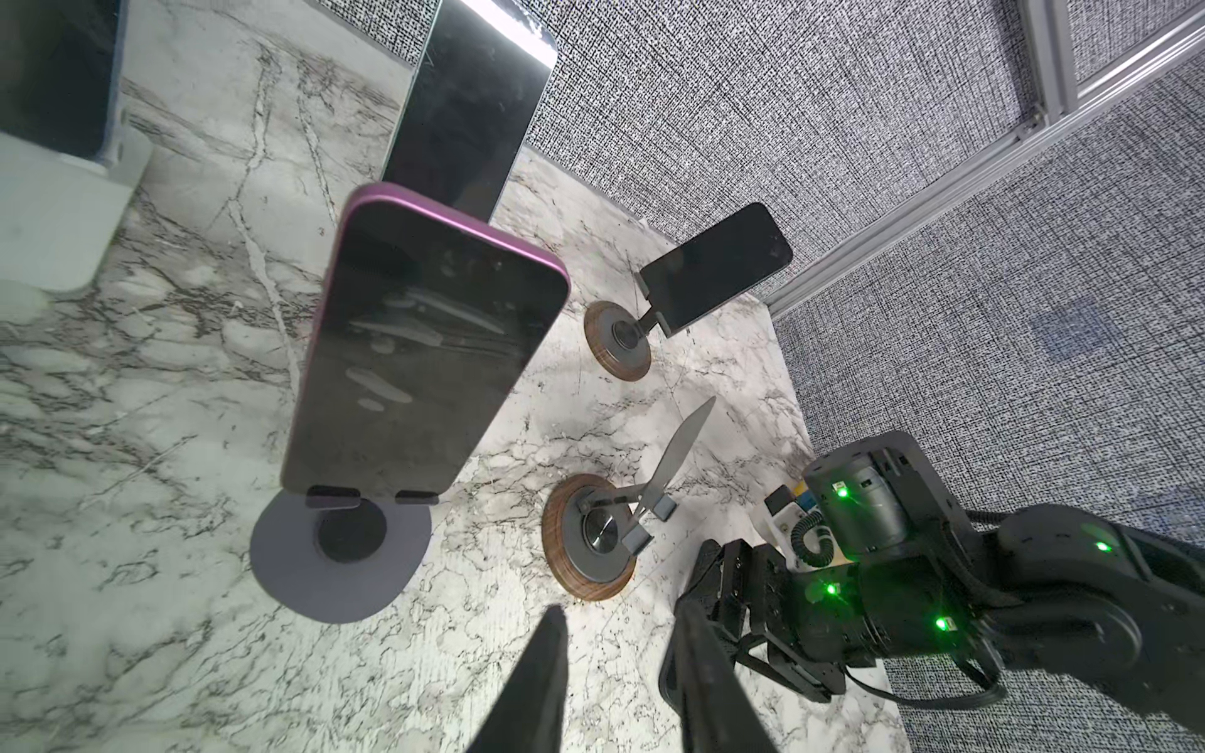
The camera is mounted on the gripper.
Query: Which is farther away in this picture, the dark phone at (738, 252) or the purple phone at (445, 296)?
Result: That's the dark phone.
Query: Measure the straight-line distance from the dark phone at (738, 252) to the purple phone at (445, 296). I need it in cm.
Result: About 34.0 centimetres apart.
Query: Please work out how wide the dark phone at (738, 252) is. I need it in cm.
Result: That'd be about 6.7 centimetres.
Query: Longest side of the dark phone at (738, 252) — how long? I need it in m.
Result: It's 0.145 metres long.
